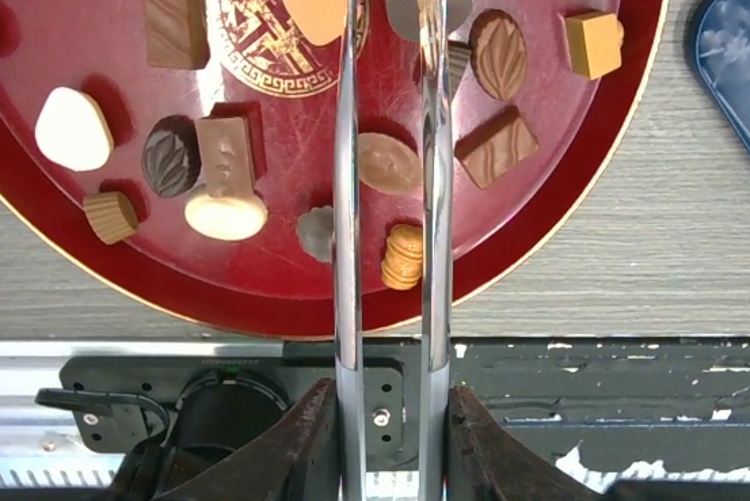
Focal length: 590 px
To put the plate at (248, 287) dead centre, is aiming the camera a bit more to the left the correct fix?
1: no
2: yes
2: yes
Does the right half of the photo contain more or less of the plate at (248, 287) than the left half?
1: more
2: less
2: less
